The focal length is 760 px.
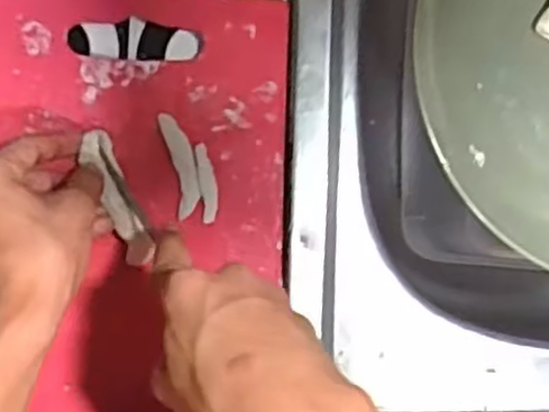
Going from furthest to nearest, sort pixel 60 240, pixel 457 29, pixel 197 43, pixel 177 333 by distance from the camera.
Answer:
1. pixel 197 43
2. pixel 457 29
3. pixel 60 240
4. pixel 177 333

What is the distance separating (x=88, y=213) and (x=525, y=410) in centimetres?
30.1

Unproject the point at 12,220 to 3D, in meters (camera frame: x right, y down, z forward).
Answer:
(-0.128, 0.007, 0.383)

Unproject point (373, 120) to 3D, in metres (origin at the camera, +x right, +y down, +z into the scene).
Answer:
(0.075, -0.064, 0.574)

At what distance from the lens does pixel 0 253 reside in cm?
37.7

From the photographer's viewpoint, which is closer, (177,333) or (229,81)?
(177,333)

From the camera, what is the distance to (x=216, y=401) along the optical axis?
32.1cm

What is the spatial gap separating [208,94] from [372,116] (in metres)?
0.152

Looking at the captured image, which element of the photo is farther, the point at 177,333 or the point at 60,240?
the point at 60,240

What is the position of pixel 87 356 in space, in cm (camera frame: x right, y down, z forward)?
(-11.2, 9.0, 46.5)

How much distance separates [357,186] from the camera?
48.0cm

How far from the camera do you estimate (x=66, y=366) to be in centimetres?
46.5

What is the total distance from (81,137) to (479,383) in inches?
11.54

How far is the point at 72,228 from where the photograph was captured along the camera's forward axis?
1.305 feet

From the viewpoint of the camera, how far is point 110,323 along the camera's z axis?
0.465 metres

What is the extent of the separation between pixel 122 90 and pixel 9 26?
7.6cm

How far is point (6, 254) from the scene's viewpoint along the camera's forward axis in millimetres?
377

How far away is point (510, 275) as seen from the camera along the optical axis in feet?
2.010

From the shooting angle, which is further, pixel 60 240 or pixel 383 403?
pixel 383 403

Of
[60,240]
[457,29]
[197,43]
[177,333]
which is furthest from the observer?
[197,43]

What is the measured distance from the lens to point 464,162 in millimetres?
432

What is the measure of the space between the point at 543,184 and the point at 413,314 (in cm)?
11.5

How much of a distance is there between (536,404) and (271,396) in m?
0.249
